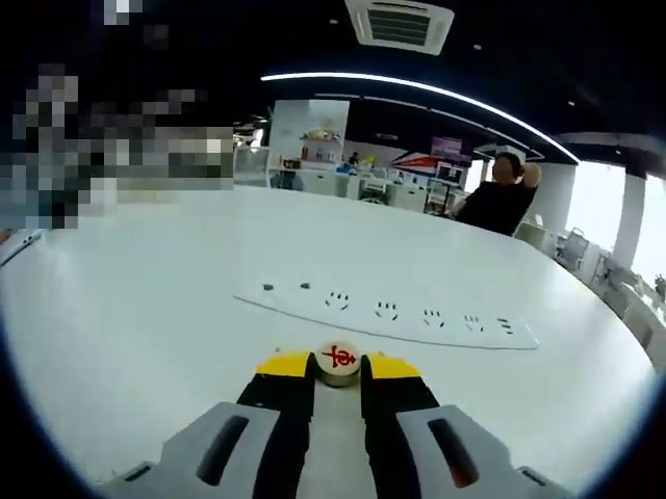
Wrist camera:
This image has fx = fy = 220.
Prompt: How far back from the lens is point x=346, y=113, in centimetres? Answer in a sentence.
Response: The camera sees point x=346, y=113 at a depth of 329.1 centimetres.

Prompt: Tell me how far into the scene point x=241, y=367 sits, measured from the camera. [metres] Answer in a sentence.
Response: Point x=241, y=367 sits 0.105 metres from the camera.

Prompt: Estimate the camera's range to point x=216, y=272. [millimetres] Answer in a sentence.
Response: The camera is separated from point x=216, y=272 by 193 millimetres.

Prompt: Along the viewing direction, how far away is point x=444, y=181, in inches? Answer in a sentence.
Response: From the viewpoint of this photo, point x=444, y=181 is 102.1 inches away.

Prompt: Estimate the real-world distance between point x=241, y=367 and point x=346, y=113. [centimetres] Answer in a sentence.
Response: Measured in 3D, the distance from point x=241, y=367 to point x=346, y=113 is 404.1 centimetres.

